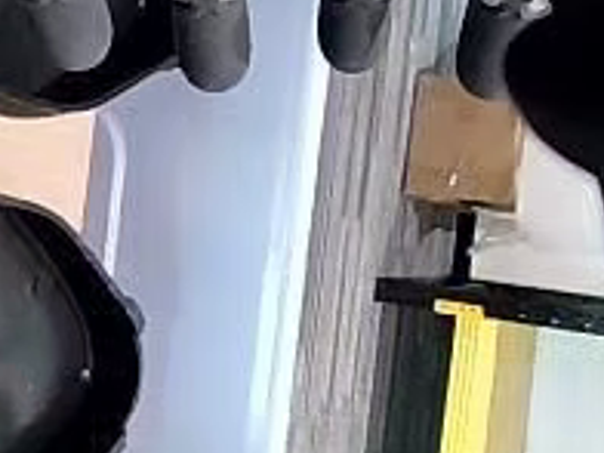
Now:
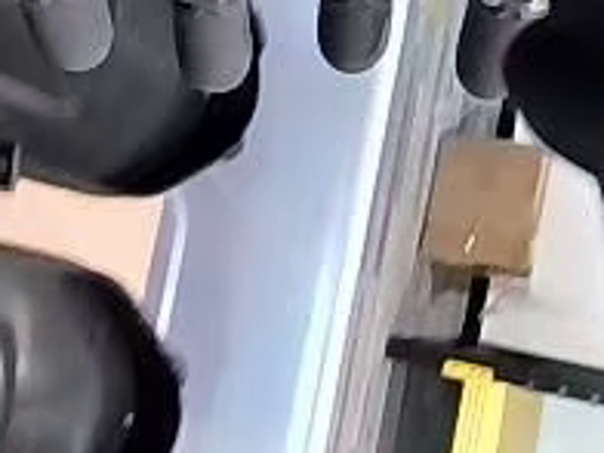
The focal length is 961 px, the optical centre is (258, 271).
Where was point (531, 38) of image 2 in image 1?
on the gripper
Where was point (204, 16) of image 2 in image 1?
on the gripper
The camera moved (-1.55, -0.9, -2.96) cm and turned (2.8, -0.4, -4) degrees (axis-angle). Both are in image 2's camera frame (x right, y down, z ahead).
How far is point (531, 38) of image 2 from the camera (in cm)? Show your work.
Same point in image 1: it moves with the camera, so can't triangulate
Estimated depth ≈ 7.0 cm
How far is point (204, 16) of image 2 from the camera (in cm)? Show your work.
Same point in image 1: it moves with the camera, so can't triangulate
Estimated depth ≈ 17.6 cm
